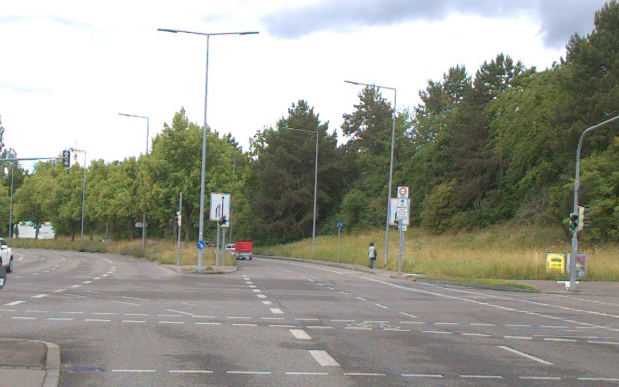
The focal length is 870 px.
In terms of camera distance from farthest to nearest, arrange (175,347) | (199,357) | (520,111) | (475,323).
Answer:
(520,111) → (475,323) → (175,347) → (199,357)

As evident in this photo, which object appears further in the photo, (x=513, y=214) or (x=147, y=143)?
(x=147, y=143)

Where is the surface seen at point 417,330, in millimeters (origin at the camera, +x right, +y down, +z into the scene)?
(1920, 2317, 15486)

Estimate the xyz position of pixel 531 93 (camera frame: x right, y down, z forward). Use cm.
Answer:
(1520, -651, 6137)

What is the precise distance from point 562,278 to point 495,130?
31.6 meters

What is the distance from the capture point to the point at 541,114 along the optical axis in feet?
218

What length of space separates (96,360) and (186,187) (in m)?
50.1

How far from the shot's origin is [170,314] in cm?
1775

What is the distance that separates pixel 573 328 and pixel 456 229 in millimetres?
54356

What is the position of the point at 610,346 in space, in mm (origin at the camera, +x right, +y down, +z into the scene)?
(4675, 2285, 13814)

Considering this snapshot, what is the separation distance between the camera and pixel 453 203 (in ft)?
235

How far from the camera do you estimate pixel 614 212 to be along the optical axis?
49502mm

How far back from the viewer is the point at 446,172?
7392cm

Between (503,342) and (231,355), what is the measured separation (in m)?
4.83

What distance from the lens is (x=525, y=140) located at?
6240 cm

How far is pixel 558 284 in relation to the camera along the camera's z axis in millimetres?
36502

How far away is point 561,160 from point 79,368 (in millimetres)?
53015

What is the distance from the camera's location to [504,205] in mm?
70343

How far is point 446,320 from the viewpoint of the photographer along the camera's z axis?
18.3 metres

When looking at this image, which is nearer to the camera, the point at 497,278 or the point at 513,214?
the point at 497,278

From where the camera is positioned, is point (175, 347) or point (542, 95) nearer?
point (175, 347)

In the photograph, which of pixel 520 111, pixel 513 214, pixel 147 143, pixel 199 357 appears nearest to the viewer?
pixel 199 357

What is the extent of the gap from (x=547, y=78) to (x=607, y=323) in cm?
5211
